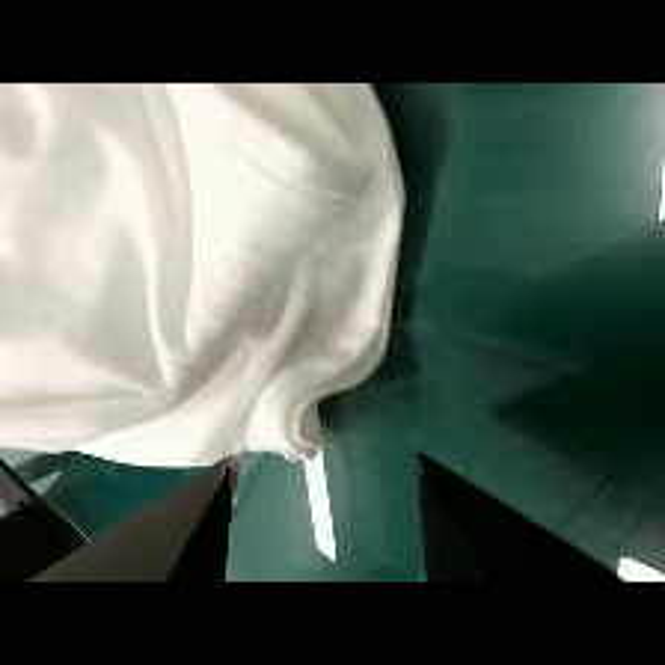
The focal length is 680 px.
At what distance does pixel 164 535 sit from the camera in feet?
0.398

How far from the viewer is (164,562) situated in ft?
0.380

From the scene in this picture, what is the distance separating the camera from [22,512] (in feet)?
2.052

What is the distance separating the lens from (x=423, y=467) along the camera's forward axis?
0.164m

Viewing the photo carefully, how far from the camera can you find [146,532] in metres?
0.122
